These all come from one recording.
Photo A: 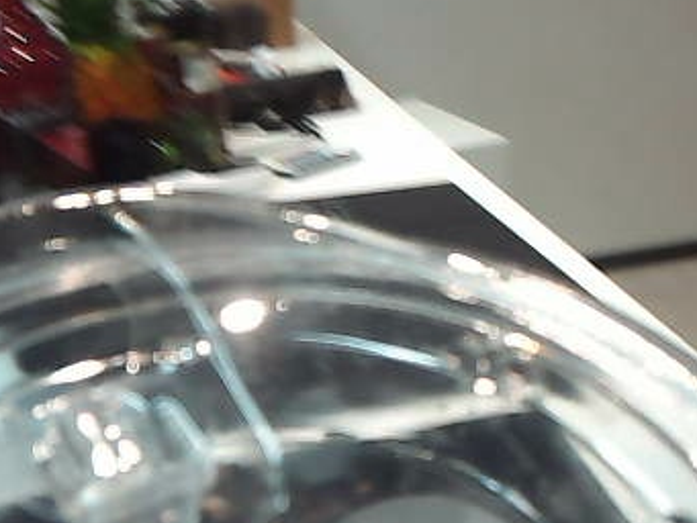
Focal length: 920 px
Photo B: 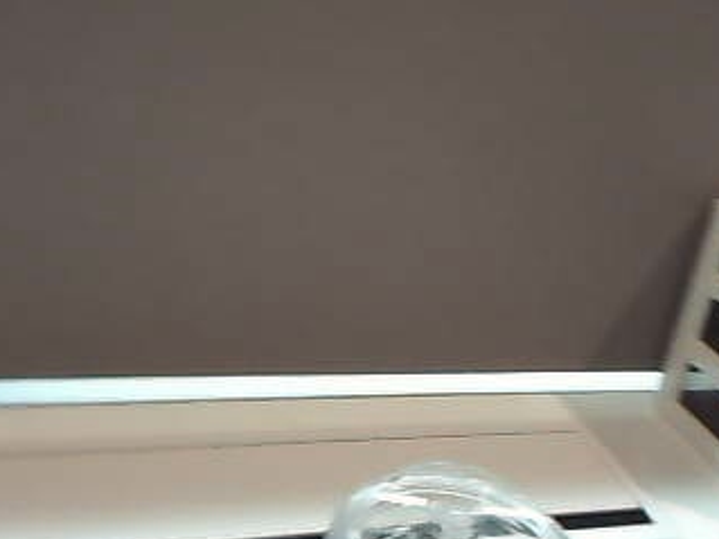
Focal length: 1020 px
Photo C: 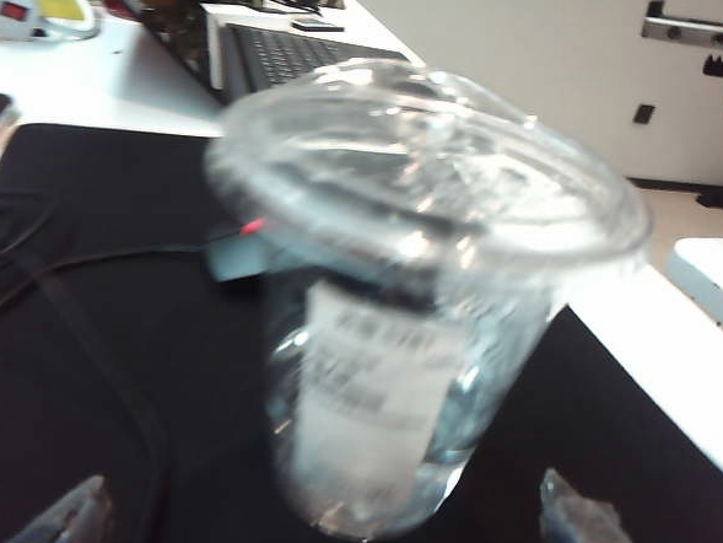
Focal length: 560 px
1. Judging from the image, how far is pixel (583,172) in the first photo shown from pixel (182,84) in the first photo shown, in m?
Close to 1.54 m.
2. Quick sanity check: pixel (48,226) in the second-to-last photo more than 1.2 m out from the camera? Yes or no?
no
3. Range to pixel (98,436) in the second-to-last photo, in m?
Somewhere near 0.59 m.
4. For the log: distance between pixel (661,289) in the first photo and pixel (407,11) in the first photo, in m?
It comes to 0.90 m.
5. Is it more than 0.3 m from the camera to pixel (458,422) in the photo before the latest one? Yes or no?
yes
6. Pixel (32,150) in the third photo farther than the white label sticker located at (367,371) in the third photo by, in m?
0.20 m farther.
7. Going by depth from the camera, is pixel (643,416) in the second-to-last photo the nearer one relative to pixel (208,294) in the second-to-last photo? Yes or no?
no
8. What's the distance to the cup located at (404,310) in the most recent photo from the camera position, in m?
I'd estimate 0.10 m.
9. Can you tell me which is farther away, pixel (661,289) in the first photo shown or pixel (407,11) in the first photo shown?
Pixel (661,289) in the first photo shown is deeper.
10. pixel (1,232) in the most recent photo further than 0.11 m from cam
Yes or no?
yes
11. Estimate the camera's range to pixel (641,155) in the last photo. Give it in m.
It's about 2.55 m away.
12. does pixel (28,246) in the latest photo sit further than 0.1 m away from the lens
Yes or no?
yes
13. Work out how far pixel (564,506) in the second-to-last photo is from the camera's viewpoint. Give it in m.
0.60 m.
